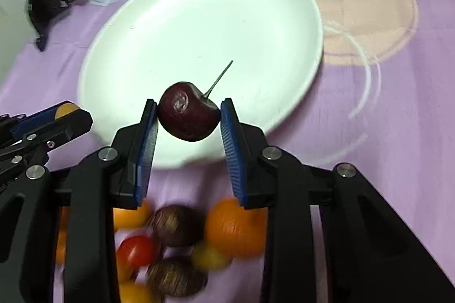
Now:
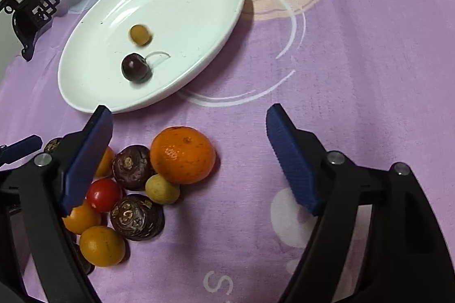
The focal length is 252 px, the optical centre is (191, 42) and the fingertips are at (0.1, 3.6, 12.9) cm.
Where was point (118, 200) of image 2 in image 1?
[157, 261]
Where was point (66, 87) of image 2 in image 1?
[88, 99]
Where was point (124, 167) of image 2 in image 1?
[165, 229]
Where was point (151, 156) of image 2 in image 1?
[204, 229]
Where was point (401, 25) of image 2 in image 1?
out of view
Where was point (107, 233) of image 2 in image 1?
[142, 295]
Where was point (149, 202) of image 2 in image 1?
[192, 267]
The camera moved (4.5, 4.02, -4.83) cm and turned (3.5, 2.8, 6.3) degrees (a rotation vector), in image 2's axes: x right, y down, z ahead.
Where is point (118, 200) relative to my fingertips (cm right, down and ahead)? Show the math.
In image 1: (157, 261)
Lens distortion: too large to triangulate
Depth ≈ 16.3 cm
Right of the camera ≈ -5.7 cm
Down from the camera ≈ 12.4 cm
Offset = (right, down, depth) - fingertips = (-5.7, 12.4, 16.3) - (0.1, 3.6, 12.9) = (-5.8, 8.8, 3.4) cm
Would closing now pinch that exact spot? no
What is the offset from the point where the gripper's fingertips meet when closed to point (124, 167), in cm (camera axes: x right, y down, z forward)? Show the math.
In image 1: (165, 229)
Lens distortion: too large to triangulate
Depth ≈ 18.2 cm
Right of the camera ≈ -5.4 cm
Down from the camera ≈ 10.2 cm
Offset = (right, down, depth) - fingertips = (-5.4, 10.2, 18.2) - (0.1, 3.6, 12.9) = (-5.5, 6.6, 5.3) cm
Would closing now pinch that exact spot? no
